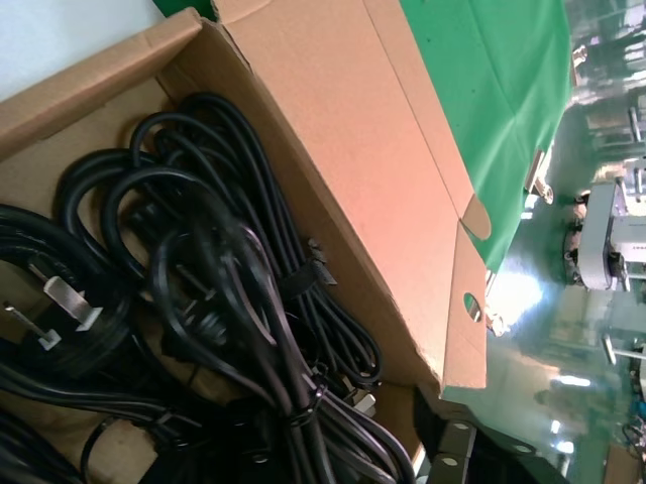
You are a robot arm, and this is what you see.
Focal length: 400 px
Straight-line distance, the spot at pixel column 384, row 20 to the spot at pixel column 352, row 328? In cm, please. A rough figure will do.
22 centimetres.
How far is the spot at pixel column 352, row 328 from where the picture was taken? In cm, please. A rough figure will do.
23 centimetres.
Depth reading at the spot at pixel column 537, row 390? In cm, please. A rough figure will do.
276 centimetres.
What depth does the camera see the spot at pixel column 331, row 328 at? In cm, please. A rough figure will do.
22 centimetres.
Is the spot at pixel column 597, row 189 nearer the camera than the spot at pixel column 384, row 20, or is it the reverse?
The spot at pixel column 384, row 20.
